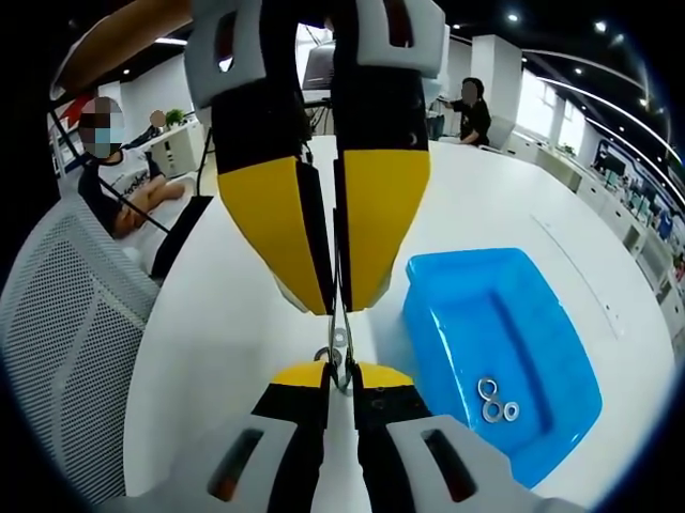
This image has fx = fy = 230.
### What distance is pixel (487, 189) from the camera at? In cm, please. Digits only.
37.6

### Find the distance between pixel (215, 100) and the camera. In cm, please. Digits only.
4.0

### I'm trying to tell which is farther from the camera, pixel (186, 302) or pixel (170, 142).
pixel (170, 142)

